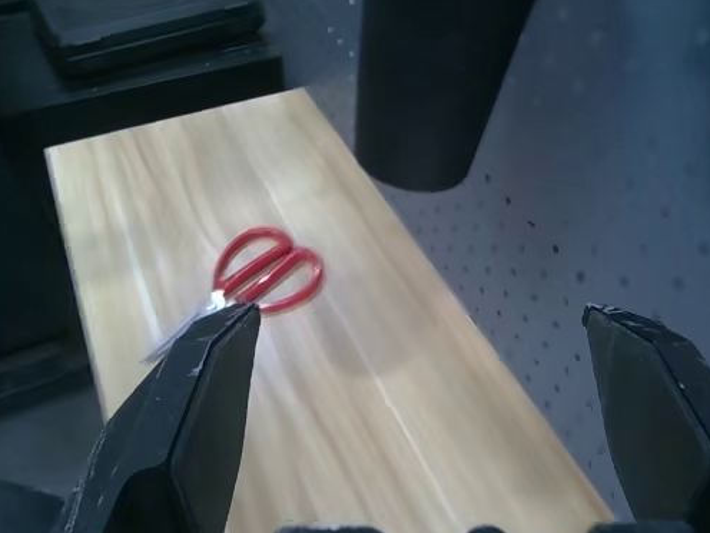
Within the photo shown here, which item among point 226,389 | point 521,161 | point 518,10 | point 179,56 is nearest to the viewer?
point 226,389

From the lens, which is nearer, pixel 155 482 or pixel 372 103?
pixel 155 482

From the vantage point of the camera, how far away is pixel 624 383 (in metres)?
0.104

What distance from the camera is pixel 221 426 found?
97 mm

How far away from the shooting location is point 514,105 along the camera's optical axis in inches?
13.31

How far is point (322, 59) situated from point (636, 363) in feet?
1.838

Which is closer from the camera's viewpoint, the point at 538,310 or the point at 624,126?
the point at 624,126

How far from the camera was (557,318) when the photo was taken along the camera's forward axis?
361mm

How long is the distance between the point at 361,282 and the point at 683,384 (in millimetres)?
417

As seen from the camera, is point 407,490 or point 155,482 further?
point 407,490

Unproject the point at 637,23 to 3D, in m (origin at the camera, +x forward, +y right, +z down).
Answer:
(0.245, 0.123, -0.105)

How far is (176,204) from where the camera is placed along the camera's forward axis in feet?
1.817

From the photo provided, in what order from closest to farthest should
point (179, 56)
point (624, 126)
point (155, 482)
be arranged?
point (155, 482) < point (624, 126) < point (179, 56)

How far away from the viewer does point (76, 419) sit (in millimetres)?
1040

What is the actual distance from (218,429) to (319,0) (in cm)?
54.7

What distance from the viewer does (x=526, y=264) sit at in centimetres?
37.7

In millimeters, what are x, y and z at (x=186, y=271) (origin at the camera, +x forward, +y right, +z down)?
(498, -144, 4)

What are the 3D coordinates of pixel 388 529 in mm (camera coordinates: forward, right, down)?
(361, 22, 170)

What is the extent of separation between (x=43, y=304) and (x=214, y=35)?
57.6 centimetres

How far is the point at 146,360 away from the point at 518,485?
28.9 centimetres

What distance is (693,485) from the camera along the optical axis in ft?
0.256

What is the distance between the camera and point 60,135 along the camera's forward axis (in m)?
0.871

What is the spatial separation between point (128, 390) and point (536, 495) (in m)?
0.301
